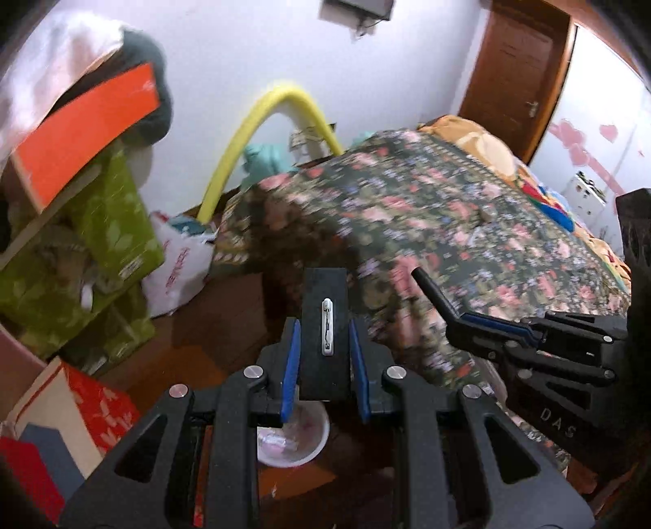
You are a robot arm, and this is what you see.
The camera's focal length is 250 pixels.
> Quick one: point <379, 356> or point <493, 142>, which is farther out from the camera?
point <493, 142>
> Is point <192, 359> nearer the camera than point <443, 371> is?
no
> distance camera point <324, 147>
1.271 metres
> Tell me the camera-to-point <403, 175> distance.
0.496 metres
